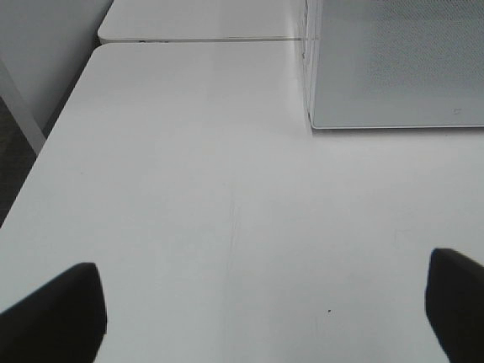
Looking at this frame, how far are the fingertips from the white microwave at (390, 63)? A rough figure will do. Reply in plain English.
Close to 16 inches.
